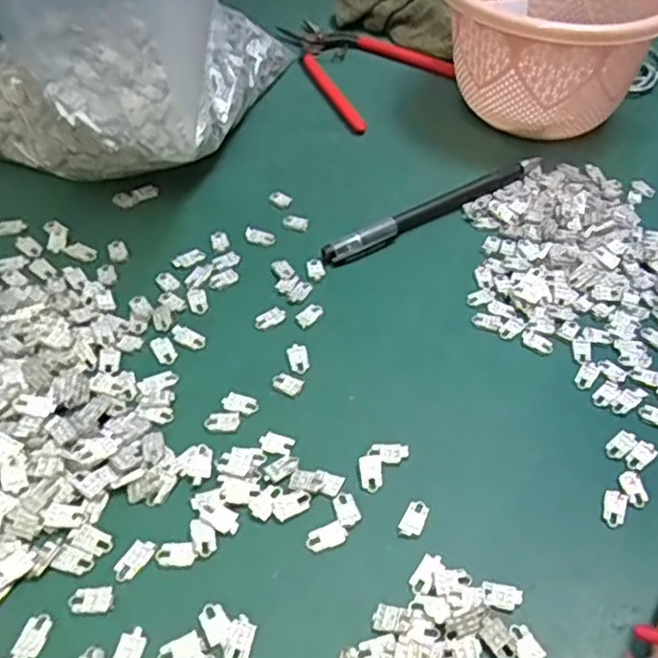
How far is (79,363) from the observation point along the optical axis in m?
0.308

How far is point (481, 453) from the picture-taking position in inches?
10.74

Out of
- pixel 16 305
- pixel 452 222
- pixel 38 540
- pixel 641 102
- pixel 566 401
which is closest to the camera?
pixel 38 540

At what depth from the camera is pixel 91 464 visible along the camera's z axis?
0.271 m

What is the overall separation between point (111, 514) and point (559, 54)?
1.078 feet

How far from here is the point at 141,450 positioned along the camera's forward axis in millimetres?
278

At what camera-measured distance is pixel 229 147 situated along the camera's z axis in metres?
0.434

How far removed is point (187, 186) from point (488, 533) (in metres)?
0.270

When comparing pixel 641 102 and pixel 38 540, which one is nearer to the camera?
pixel 38 540

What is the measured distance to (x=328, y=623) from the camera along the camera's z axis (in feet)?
0.756

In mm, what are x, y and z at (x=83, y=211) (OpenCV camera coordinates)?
(-134, -65, 385)

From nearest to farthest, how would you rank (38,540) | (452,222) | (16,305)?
1. (38,540)
2. (16,305)
3. (452,222)

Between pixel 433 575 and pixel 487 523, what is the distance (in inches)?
1.20

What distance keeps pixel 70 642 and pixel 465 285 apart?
9.09 inches

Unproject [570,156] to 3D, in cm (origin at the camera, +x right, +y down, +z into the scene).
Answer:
(15.6, -11.2, 41.1)

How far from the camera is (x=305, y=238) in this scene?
14.41 inches

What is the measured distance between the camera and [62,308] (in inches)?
13.02

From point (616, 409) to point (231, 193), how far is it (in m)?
0.249

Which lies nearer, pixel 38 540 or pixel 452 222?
pixel 38 540

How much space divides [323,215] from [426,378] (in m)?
0.127

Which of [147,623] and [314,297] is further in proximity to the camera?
[314,297]

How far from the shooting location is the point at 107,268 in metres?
0.354

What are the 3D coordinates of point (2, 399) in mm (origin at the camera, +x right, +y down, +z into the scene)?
(-131, 29, 284)
